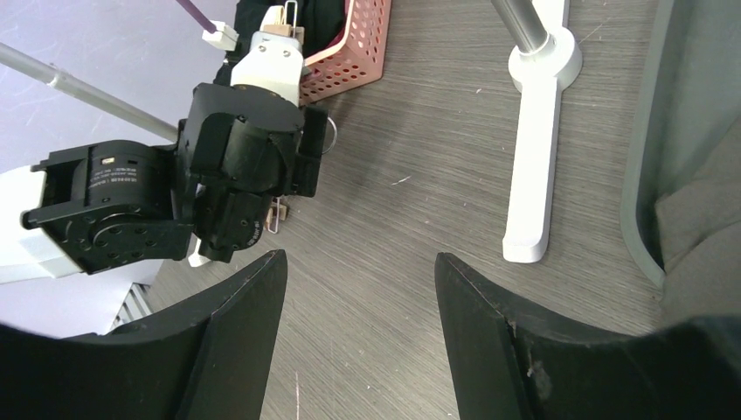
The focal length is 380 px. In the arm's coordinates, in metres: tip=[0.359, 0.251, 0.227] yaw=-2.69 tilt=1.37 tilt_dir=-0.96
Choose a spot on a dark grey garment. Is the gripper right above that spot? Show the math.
Dark grey garment: pixel (698, 213)
Where the gripper would land: (515, 327)
Error right in the image ~ 0.126 m
Error up in the image ~ 0.039 m
Image right, in the arm's axes = (cos(yaw), sin(yaw)) = (cos(-2.69), sin(-2.69)) = (-0.900, -0.436)
Image up, in the arm's axes = (-sin(yaw), cos(yaw)) = (0.436, -0.900)
Move = error right * image right + error up * image up = 0.126 * (-0.900, -0.436) + 0.039 * (0.436, -0.900) = (-0.096, -0.090) m
New position = tip + move = (0.359, 0.251) + (-0.096, -0.090) = (0.263, 0.161) m
Length of the move = sqrt((-0.096)**2 + (-0.090)**2) = 0.132 m
Lined up (within 0.02 m)? 0.132 >= 0.02, so no
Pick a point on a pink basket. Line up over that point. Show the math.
Pink basket: pixel (346, 66)
Where the gripper would land: (515, 327)
Error right in the image ~ -0.132 m
Error up in the image ~ 0.313 m
Image right, in the arm's axes = (cos(yaw), sin(yaw)) = (cos(-2.69), sin(-2.69)) = (-0.900, -0.436)
Image up, in the arm's axes = (-sin(yaw), cos(yaw)) = (0.436, -0.900)
Move = error right * image right + error up * image up = -0.132 * (-0.900, -0.436) + 0.313 * (0.436, -0.900) = (0.255, -0.224) m
New position = tip + move = (0.359, 0.251) + (0.255, -0.224) = (0.614, 0.027) m
Length of the move = sqrt(0.255**2 + (-0.224)**2) = 0.339 m
Lined up already (within 0.02 m)? 0.339 >= 0.02, so no
